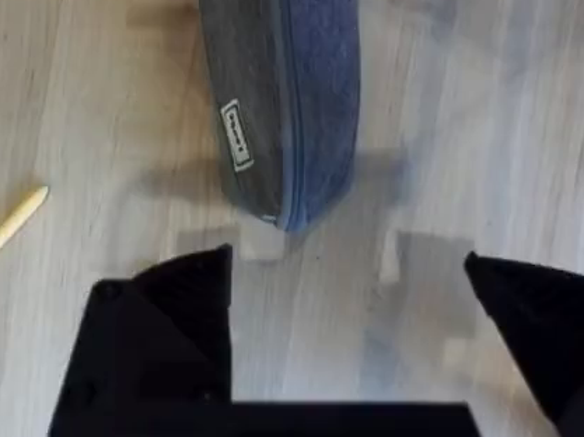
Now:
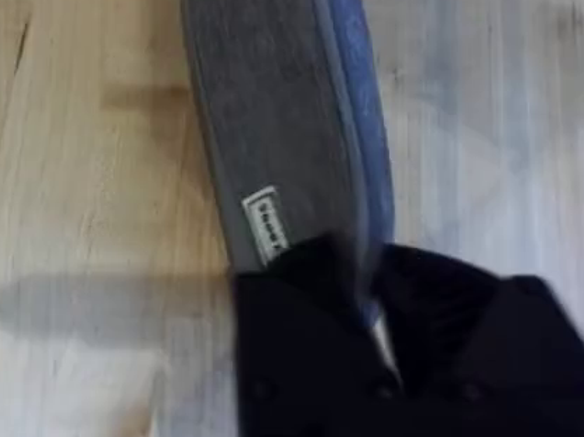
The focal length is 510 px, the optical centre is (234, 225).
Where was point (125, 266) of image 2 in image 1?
[141, 157]
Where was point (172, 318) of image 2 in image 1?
[175, 199]
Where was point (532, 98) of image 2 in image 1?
[544, 5]
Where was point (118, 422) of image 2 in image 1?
[133, 270]
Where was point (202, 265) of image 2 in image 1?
[201, 158]
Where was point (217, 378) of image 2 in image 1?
[206, 247]
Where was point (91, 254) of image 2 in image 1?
[117, 147]
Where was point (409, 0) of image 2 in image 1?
out of view
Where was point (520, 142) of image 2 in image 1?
[519, 51]
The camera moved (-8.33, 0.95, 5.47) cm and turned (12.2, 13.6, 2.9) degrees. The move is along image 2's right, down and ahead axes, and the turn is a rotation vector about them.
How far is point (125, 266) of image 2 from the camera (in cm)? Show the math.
Match in image 1: (141, 157)
Lens distortion: small
With the camera's turn undone = (141, 157) rotated by (-12.2, -13.6, -2.9) degrees = (7, 274)
Shift in x = 7 − 125 = -118 px
Pixels from centre = 7 − 234 = -227 px
Depth = (focal length × move right − pixels from centre × move ahead) ÷ shift = (510 × (-8.33) − (-227) × 5.47) ÷ (-118) = (-4248.3 − (-1241.69)) ÷ (-118) = -3006.61 ÷ (-118) = 25.5 cm
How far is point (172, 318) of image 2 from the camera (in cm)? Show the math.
Match in image 1: (175, 199)
Lens distortion: small
With the camera's turn undone = (175, 199) rotated by (-12.2, -13.6, -2.9) degrees = (46, 317)
Shift in x = 46 − 172 = -126 px
Pixels from centre = 46 − 234 = -188 px
Depth = (focal length × move right − pixels from centre × move ahead) ÷ shift = (510 × (-8.33) − (-188) × 5.47) ÷ (-126) = (-4248.3 − (-1028.36)) ÷ (-126) = -3219.94 ÷ (-126) = 25.6 cm
